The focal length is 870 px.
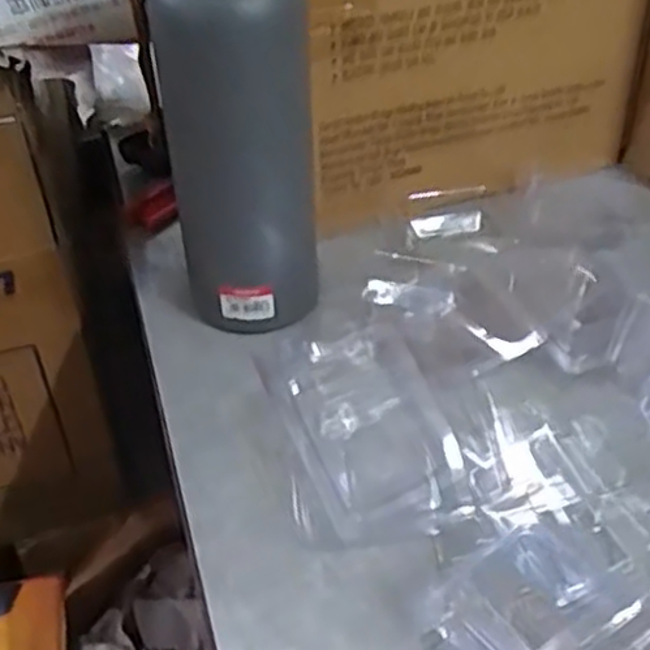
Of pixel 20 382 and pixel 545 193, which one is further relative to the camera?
pixel 20 382

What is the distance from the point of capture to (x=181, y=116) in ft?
1.629

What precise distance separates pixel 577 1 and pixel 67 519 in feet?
2.062

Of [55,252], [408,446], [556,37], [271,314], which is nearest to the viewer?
[408,446]

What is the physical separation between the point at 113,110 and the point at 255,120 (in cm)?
29.1

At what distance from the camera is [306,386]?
1.614 feet

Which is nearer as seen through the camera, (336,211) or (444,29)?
(444,29)

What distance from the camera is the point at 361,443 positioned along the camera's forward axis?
0.472m

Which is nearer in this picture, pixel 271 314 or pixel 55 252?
pixel 271 314

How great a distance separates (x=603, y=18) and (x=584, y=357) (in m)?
0.260

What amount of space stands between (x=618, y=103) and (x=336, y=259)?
0.253m

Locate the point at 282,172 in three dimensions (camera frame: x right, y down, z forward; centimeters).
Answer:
(-2.5, -8.8, 49.9)

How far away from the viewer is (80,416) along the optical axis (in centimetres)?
75.8

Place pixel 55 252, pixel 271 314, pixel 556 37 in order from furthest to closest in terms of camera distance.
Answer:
pixel 55 252 → pixel 556 37 → pixel 271 314

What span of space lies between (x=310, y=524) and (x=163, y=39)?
0.263 metres

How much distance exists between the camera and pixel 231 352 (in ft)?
1.772

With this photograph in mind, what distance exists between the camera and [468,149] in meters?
0.623

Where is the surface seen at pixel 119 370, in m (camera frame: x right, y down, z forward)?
(-0.170, 0.037, 0.730)

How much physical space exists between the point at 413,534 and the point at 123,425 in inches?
15.80

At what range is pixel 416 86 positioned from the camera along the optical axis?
580mm

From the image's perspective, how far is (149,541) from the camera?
0.755 m

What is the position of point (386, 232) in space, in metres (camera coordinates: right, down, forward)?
(0.046, -0.069, 0.644)

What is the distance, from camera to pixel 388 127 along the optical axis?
59.2 centimetres
